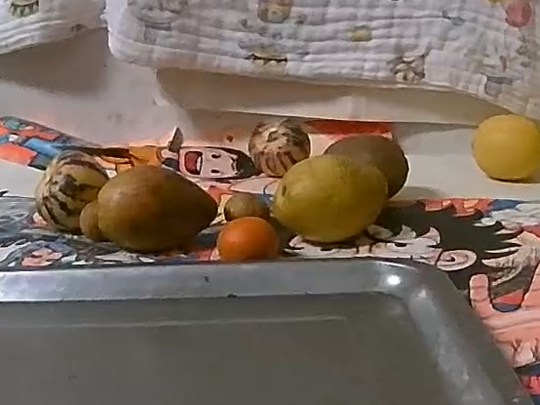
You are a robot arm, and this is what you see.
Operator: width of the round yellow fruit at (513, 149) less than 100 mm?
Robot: Yes
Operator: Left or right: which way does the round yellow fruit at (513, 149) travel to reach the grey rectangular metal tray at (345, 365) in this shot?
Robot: Left
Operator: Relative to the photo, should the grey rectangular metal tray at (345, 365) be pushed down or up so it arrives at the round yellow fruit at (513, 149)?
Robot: Up
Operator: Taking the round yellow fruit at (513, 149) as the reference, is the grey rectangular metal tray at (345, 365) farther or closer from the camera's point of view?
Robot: Closer
